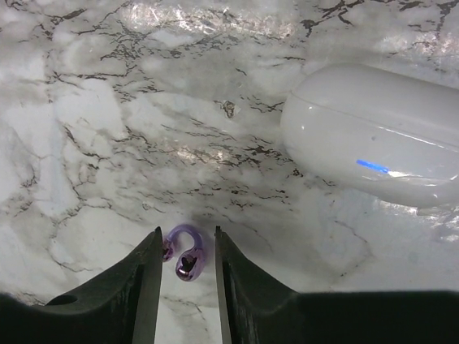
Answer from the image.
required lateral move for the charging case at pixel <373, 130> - right
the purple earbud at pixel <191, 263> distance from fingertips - 0.019 meters
